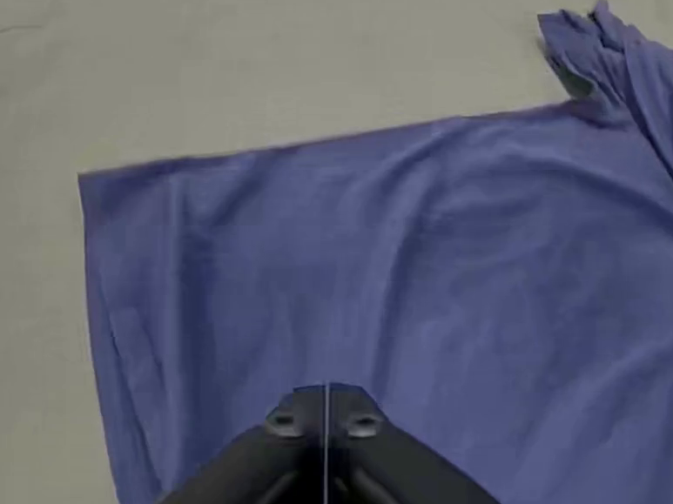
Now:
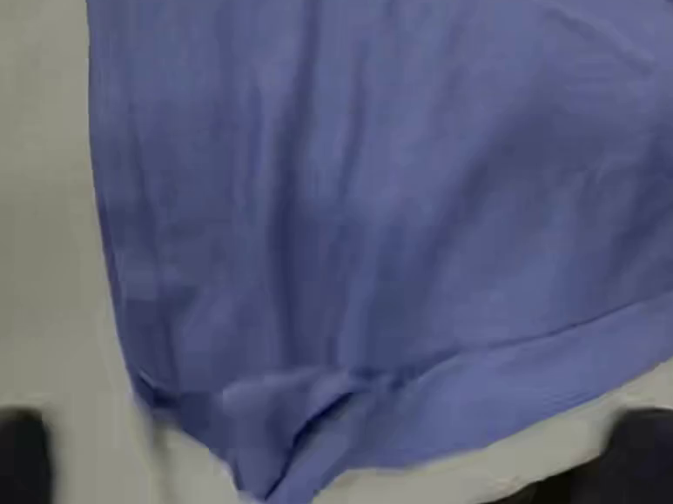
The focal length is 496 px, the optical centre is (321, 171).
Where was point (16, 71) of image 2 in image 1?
out of view
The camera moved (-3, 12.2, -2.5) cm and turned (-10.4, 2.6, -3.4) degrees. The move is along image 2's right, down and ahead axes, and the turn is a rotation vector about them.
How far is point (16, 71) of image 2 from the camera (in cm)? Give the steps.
In image 1: out of view, so can't triangulate
Depth ≈ 23.5 cm
